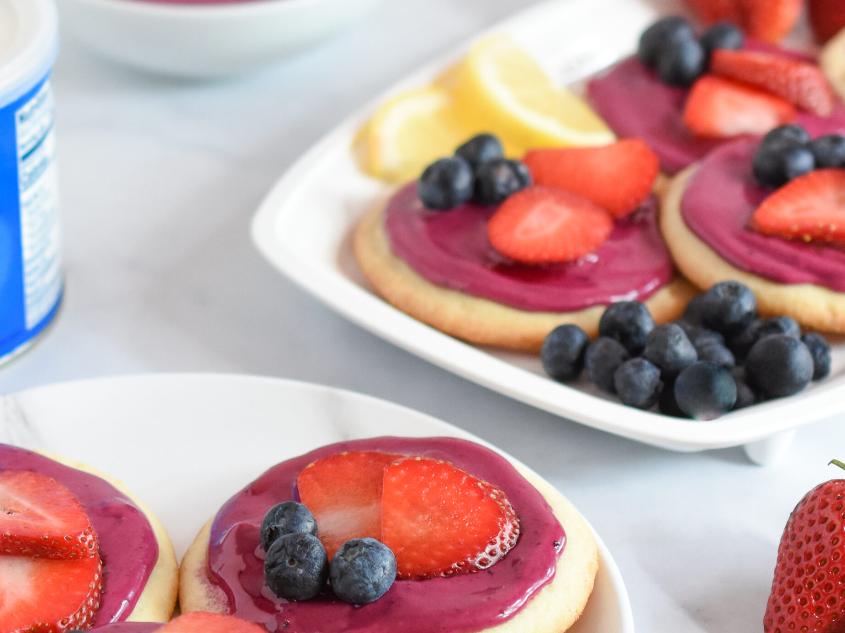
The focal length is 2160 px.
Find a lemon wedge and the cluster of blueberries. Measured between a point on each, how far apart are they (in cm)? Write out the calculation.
Lemon wedge: at (516, 100), depth ≈ 65.9 cm
Cluster of blueberries: at (691, 354), depth ≈ 54.7 cm
Difference across the image ≈ 8.9 cm
Depth difference = 65.9 − 54.7 = 11.2 cm
Distance = √(difference across the image² + depth difference²) = √(8.9² + 11.2²) = 14.3 cm
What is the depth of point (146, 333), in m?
0.617
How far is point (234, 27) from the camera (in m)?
0.682
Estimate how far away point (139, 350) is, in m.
0.610
